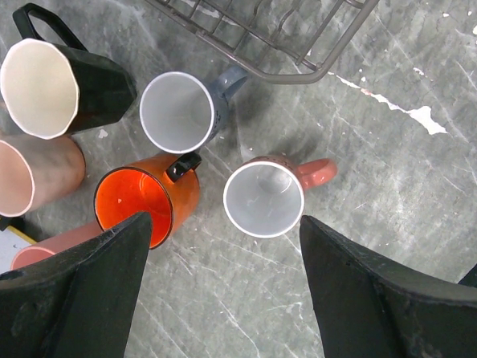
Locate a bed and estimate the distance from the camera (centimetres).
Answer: Not in view.
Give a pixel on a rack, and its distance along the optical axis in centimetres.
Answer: column 292, row 34, 30.8cm
